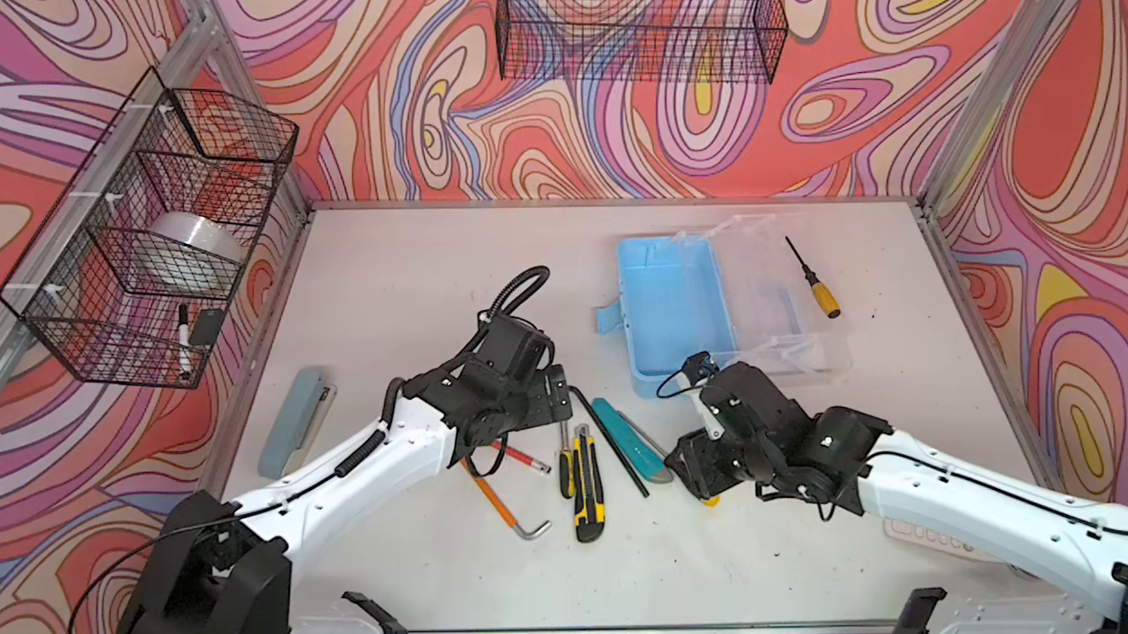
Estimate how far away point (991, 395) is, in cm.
100.0
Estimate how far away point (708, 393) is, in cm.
65.4
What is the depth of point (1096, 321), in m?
0.869
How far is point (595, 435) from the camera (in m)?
0.943
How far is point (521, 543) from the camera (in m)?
0.849
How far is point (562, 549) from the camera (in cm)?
84.5
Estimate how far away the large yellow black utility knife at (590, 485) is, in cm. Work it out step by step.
Real size ≈ 15.2 cm
Edge pixels: (590, 428), (590, 542)
Size in the image = 542 - 428 = 114 px
Focal length ≈ 660 px
Distance from the camera = focal length * real size / size in the image = 660 * 15.2 / 114 = 88.0 cm
